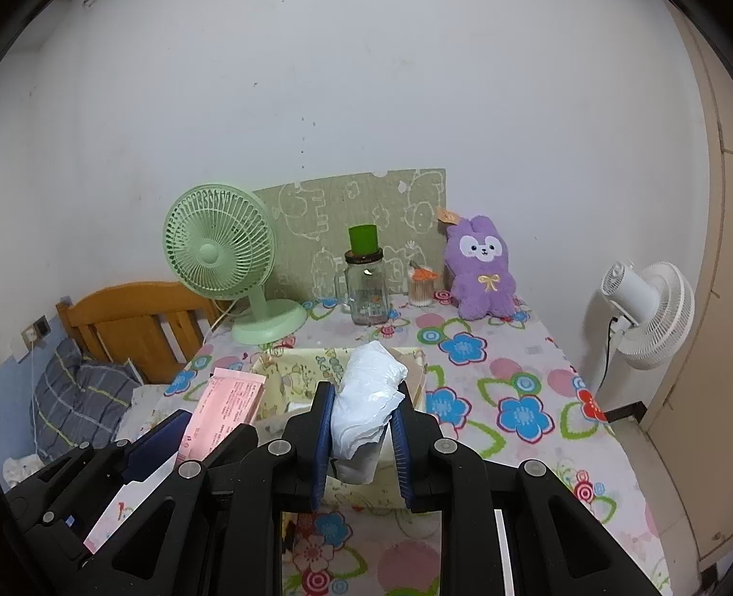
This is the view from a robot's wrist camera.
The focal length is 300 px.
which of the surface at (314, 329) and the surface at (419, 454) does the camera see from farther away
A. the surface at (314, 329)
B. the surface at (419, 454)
A. the surface at (314, 329)
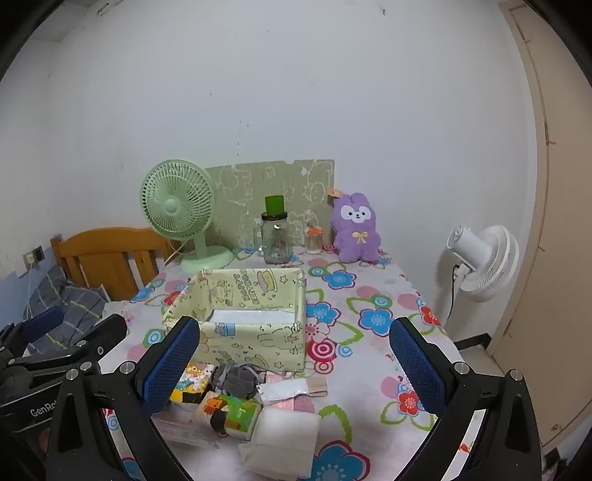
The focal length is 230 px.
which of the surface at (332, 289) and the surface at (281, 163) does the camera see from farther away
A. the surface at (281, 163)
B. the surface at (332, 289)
A. the surface at (281, 163)
